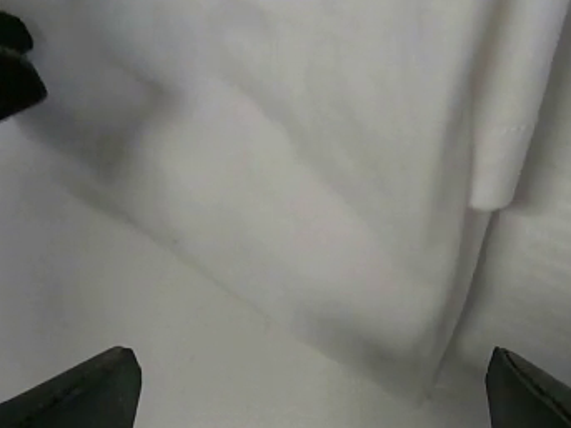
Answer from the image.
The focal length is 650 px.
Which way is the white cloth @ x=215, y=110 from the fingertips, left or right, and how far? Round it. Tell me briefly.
4 cm left or so.

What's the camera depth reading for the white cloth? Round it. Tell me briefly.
Roughly 24 cm.

